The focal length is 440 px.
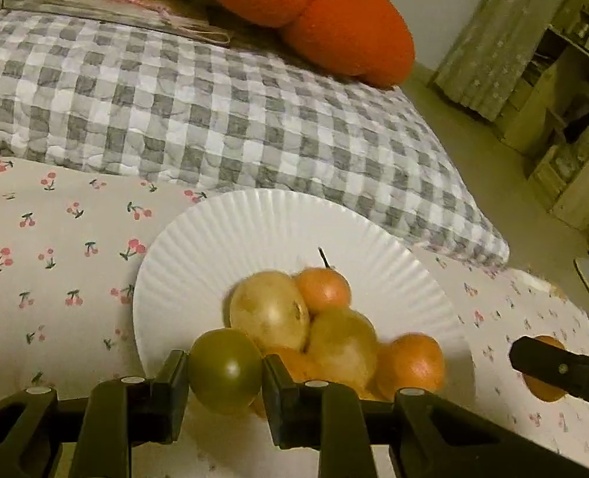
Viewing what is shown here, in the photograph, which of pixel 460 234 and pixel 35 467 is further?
pixel 460 234

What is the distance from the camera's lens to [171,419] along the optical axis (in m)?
0.097

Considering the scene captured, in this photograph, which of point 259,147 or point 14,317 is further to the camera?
point 259,147

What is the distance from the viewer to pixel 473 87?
79.33 inches

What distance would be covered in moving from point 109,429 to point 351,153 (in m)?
0.321

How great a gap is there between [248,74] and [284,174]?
10.2 cm

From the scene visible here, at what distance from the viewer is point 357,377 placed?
215 mm

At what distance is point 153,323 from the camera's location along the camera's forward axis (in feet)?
0.641

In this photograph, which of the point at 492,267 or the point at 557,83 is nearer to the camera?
the point at 492,267

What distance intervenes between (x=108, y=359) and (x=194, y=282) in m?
0.064

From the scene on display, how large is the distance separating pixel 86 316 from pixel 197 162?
14.6cm

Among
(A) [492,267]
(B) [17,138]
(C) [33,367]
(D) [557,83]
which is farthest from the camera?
(D) [557,83]

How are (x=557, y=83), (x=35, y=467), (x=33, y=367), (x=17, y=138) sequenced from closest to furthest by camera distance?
(x=35, y=467), (x=33, y=367), (x=17, y=138), (x=557, y=83)

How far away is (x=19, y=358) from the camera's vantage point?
18.8 centimetres

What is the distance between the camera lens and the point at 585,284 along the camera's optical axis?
140.7cm

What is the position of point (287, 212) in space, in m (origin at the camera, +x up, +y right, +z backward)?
(0.018, -0.005, -0.294)

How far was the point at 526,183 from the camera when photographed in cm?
183.9

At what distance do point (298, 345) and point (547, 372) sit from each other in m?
0.130

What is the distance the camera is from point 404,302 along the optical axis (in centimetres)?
29.4

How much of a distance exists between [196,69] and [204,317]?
22.0 cm

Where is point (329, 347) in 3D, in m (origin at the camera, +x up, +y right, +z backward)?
(-0.055, 0.019, -0.219)

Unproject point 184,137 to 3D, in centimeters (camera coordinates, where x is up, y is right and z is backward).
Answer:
(7.6, -8.0, -31.0)

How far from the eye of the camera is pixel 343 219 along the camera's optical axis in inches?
12.20
